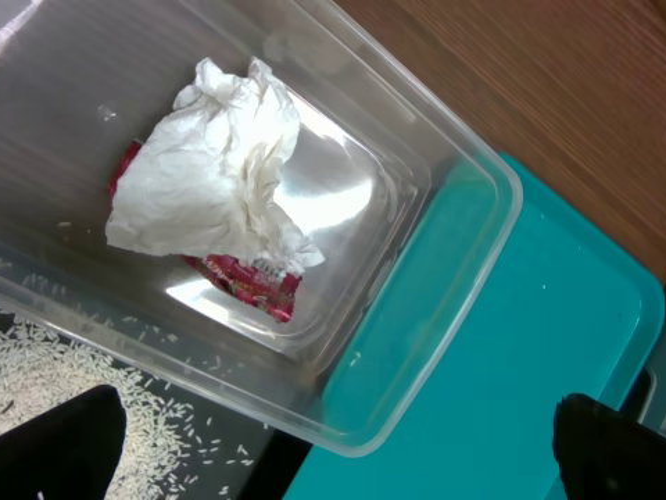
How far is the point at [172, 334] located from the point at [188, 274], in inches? I'd say 1.7 in.
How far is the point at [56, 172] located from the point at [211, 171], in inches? I'd say 3.8 in.
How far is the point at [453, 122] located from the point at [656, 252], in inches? I'd say 13.9 in.
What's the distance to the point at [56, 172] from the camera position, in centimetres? Looks like 27.1 cm.
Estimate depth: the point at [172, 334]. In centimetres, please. Close to 30.7 cm.
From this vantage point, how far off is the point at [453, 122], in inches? The depth is 9.3 in.
